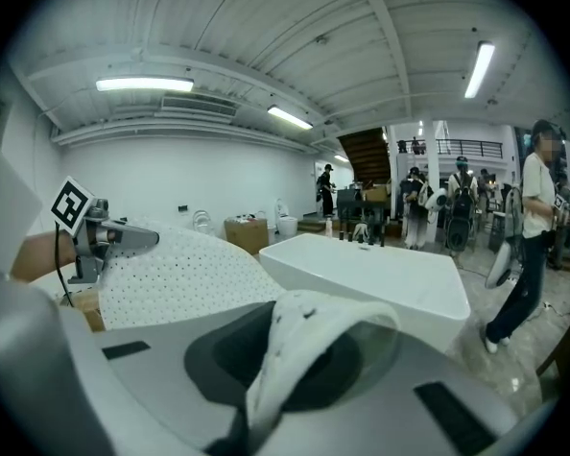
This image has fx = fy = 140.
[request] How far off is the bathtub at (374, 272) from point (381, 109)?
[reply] 3815 mm
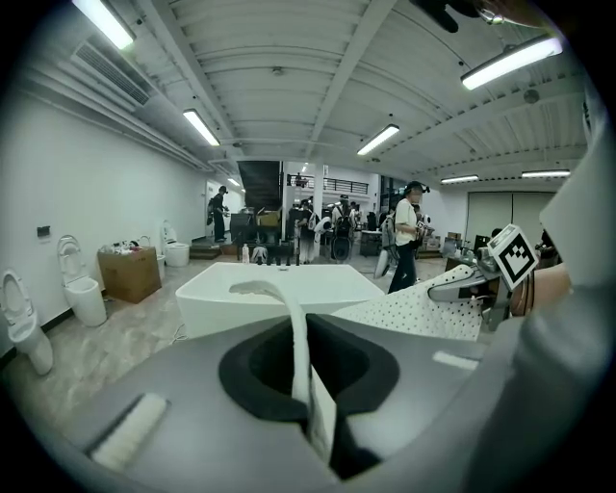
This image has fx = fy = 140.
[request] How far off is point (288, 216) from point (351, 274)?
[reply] 3379 mm
